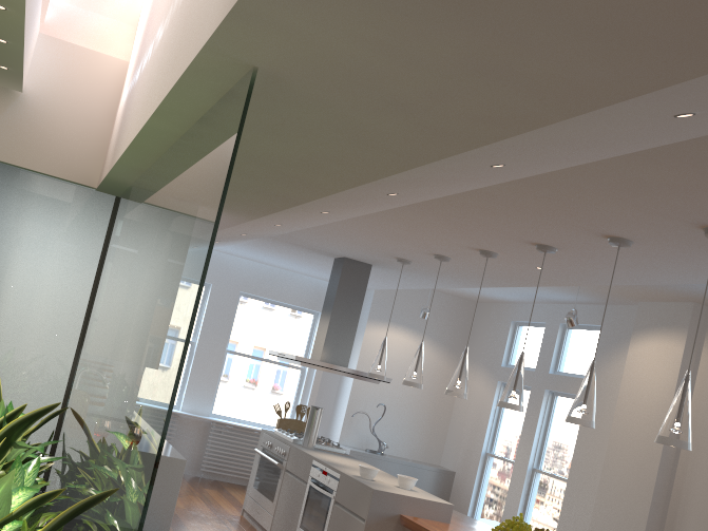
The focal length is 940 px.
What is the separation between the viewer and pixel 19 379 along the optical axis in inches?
225

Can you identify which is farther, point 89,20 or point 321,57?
point 89,20

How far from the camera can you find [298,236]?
25.5 ft

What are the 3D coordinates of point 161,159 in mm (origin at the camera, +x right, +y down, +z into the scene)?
(-846, -463, 4139)

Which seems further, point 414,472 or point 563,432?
point 414,472

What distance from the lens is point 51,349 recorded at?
19.0 ft

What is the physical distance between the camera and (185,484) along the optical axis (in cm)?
973

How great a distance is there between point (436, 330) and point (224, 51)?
8.63 m

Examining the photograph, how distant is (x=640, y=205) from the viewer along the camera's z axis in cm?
411

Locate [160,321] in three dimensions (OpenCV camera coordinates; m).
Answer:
(-0.62, 0.18, 2.98)

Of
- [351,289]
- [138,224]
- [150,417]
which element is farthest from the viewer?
[351,289]

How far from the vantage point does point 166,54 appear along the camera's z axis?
11.6ft

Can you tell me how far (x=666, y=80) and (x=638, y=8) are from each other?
33 centimetres

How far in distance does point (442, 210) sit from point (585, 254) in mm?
952

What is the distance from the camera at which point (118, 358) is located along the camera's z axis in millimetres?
3782

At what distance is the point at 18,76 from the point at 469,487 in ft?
22.2

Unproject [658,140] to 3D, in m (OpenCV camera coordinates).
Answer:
(1.00, -0.41, 3.09)

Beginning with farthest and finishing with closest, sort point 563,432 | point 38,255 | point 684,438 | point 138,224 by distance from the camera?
1. point 563,432
2. point 38,255
3. point 138,224
4. point 684,438

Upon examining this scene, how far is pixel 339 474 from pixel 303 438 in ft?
4.14

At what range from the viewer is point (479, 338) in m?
10.9

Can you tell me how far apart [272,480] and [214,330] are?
9.68 ft

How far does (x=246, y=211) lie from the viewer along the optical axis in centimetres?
527

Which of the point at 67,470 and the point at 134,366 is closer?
the point at 134,366
